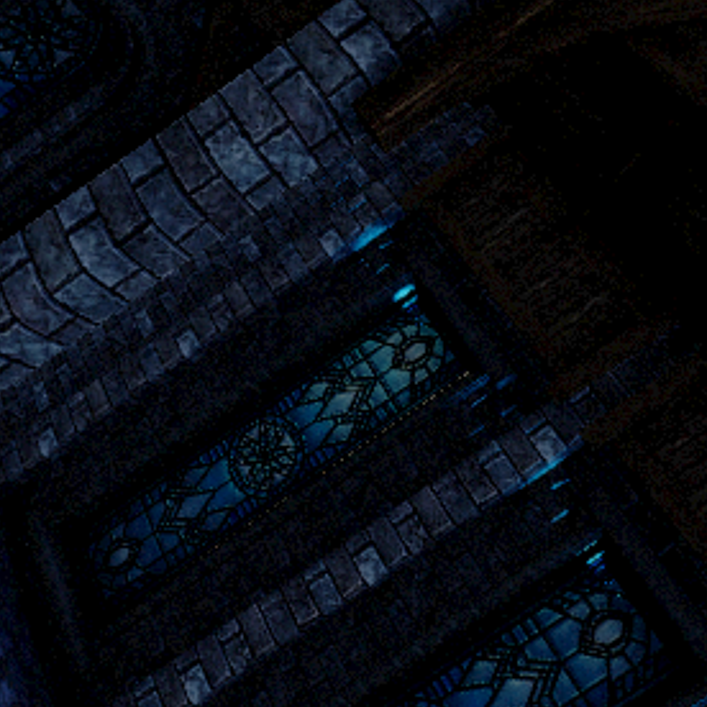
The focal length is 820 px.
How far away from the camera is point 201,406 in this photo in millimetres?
9153

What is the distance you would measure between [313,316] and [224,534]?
2.44 m

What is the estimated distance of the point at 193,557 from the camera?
8.96 meters

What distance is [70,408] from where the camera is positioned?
931 centimetres

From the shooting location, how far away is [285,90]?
3.78m

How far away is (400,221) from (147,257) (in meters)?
5.41

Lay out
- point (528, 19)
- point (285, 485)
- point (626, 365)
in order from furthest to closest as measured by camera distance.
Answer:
point (285, 485) → point (626, 365) → point (528, 19)

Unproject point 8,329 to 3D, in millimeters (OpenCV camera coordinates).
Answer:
(-1676, -141, 3901)

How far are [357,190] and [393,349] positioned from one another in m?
1.81

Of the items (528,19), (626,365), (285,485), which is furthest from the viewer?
(285,485)

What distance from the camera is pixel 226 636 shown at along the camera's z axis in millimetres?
8114

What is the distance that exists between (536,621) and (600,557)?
0.80 m

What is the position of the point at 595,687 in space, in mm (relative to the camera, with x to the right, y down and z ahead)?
(1979, 2668, 7641)

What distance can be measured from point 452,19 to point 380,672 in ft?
19.4

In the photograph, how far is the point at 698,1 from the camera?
3478mm

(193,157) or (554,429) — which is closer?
(193,157)

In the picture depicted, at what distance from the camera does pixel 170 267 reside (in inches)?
164

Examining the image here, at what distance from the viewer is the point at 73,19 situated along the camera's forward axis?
7171mm

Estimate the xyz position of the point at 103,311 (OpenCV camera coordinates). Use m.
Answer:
(-1.29, -0.24, 4.15)

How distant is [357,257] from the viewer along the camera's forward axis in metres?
9.10

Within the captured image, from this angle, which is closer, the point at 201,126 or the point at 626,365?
the point at 201,126

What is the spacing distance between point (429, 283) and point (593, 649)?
11.6 ft
